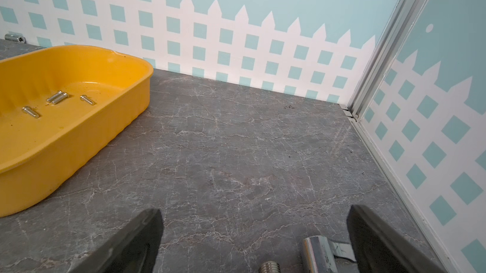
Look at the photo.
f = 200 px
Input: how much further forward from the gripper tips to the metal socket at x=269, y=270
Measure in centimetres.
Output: In the pointing direction, the distance still to close between the jaws and the metal socket at x=269, y=270 is 3.3 centimetres.
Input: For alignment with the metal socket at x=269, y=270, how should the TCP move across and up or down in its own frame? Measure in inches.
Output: Aligning the claw with the metal socket at x=269, y=270 in the gripper frame takes 0.5 inches right and 4.1 inches down.
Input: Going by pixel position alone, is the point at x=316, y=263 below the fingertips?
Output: Yes.
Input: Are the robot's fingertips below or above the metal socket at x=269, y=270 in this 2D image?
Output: In the 2D image, the robot's fingertips are above the metal socket at x=269, y=270.
